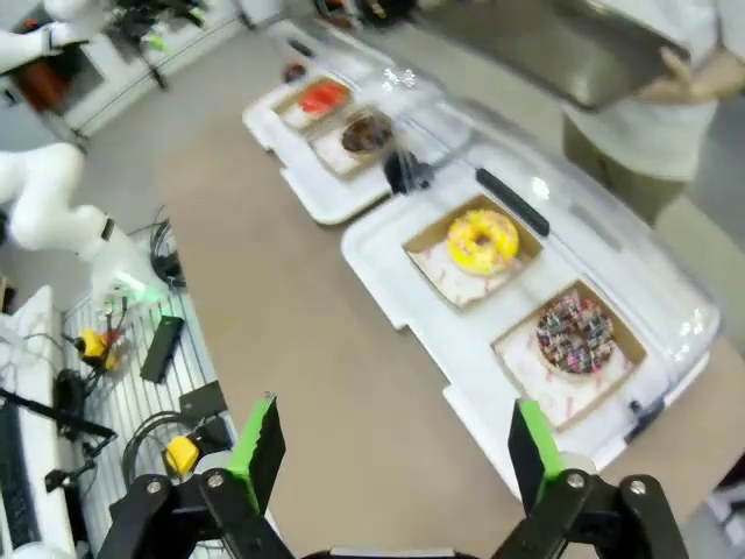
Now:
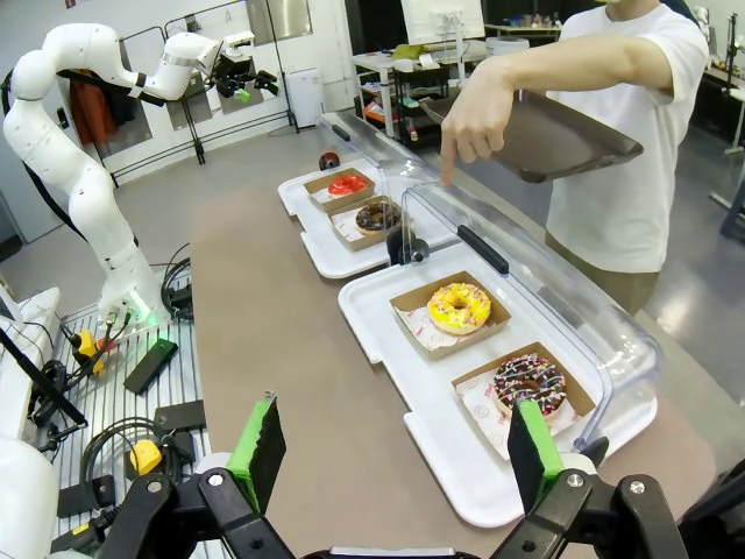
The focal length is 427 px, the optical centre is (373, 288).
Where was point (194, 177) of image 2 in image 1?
[159, 108]
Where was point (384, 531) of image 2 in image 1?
[443, 517]
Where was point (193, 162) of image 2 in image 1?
[154, 91]
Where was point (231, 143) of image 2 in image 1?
[188, 60]
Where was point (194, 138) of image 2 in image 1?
[149, 65]
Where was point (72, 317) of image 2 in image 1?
[72, 310]
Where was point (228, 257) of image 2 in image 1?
[210, 216]
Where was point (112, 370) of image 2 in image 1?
[125, 361]
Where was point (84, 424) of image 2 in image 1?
[113, 436]
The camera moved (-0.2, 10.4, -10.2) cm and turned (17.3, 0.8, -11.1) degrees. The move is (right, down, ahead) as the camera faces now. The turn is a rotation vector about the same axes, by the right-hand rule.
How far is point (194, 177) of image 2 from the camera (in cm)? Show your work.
Same point in image 1: (159, 108)
Lens distortion: too large to triangulate
Depth by eye: about 353.0 cm
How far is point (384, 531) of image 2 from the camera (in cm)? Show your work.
Same point in image 1: (443, 517)
Lens distortion: too large to triangulate
Depth by eye: about 43.1 cm
